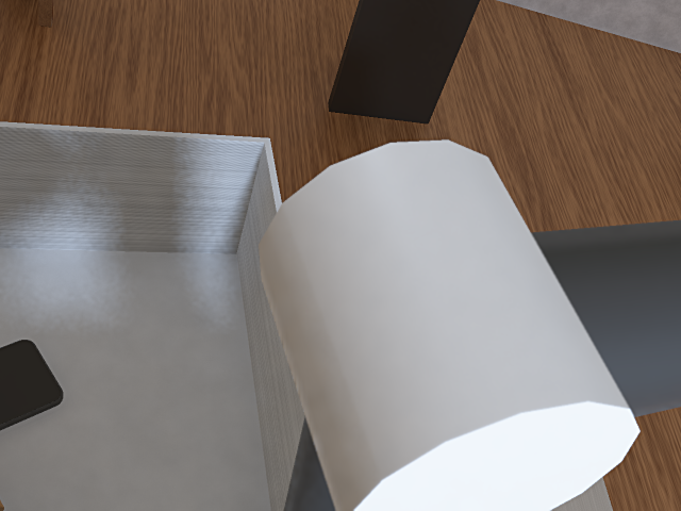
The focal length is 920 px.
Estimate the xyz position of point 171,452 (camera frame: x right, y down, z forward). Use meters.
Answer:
(-0.153, 0.179, 0.830)

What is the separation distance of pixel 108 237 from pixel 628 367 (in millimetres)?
738

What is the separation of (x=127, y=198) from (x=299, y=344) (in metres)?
0.668

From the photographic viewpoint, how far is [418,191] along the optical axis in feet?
0.890

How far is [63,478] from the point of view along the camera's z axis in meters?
0.789

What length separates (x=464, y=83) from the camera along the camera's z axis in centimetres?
281.7

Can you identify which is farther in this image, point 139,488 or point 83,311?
point 83,311

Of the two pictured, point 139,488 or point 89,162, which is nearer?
point 139,488

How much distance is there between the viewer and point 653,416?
2.138 meters

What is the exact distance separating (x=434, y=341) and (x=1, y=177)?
2.327 ft

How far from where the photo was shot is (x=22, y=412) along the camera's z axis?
81.1cm

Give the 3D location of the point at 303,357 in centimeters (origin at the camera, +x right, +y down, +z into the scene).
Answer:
(-1.1, 3.0, 27.2)

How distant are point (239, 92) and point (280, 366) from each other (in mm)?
1833

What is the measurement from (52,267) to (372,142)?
1.678 metres

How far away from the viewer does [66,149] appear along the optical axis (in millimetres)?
844

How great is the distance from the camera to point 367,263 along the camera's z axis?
26.0 centimetres

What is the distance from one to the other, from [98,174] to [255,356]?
23.1cm

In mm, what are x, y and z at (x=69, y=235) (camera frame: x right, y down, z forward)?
(-277, -20, 933)

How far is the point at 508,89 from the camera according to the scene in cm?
285.1

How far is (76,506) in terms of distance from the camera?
0.776 m
